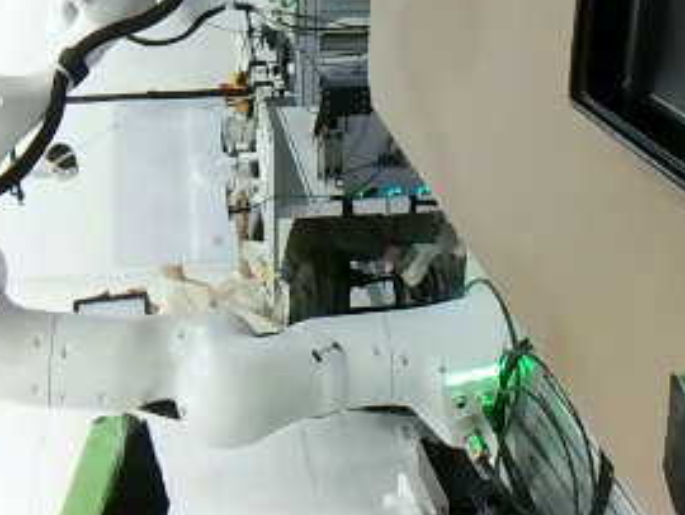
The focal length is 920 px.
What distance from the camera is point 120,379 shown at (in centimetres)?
101.2

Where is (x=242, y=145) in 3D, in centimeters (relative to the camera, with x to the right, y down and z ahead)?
(-31.9, -34.7, 287.1)

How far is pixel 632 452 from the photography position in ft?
1.659

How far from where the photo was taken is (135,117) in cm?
279.2

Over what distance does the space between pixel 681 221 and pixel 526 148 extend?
203 millimetres

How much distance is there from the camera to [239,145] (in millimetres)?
2861

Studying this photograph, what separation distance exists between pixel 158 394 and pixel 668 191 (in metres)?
0.722

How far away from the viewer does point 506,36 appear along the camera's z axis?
0.645 meters

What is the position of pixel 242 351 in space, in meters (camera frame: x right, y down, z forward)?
(-0.111, 0.103, 1.002)

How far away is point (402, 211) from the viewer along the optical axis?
3021 millimetres

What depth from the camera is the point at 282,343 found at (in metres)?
1.026

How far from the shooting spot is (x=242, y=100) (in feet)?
9.711

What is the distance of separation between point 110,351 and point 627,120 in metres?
0.723

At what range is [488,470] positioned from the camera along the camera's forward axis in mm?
1095

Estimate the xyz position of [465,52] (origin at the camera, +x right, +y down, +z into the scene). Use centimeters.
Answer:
(10.0, -16.9, 74.1)
